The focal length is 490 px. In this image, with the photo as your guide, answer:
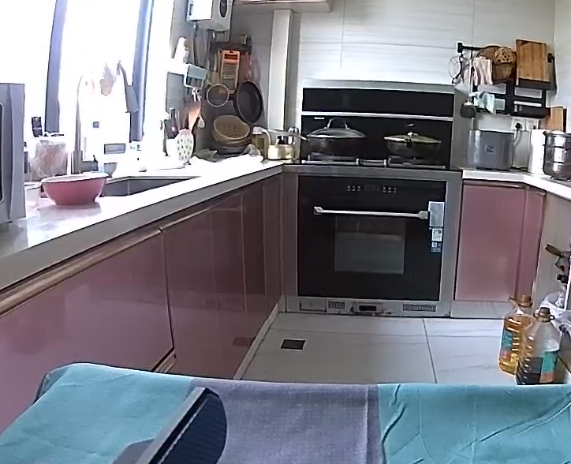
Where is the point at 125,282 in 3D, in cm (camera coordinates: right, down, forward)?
(-33.7, 9.9, 97.2)

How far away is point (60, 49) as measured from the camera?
162.2 cm

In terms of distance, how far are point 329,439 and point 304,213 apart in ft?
7.09

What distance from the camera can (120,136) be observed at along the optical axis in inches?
87.89

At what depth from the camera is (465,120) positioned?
2723 millimetres

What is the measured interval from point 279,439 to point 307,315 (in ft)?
7.36

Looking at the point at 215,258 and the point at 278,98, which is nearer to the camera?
the point at 215,258

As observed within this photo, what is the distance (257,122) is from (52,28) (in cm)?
157.8

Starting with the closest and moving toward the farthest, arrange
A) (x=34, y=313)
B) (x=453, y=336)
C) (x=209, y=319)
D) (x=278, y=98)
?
(x=34, y=313) < (x=209, y=319) < (x=453, y=336) < (x=278, y=98)

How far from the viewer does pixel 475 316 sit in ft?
7.97

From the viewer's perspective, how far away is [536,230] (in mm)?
2130

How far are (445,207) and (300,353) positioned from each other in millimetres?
1012

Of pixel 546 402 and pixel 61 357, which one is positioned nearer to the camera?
pixel 546 402

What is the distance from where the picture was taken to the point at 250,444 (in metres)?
0.35

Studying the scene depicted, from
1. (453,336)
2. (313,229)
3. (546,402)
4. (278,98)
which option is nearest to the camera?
(546,402)

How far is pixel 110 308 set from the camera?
0.90 m

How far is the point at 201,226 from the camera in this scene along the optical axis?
4.744 feet

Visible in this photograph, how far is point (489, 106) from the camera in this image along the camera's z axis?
265.1cm

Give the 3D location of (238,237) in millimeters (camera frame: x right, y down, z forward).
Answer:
(-181, 18, 1865)

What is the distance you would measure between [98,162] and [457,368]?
5.374ft

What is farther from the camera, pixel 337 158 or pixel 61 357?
pixel 337 158

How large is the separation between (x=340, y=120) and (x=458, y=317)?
1.28 meters

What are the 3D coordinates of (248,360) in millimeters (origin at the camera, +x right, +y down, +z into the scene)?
(-172, 530, 2005)
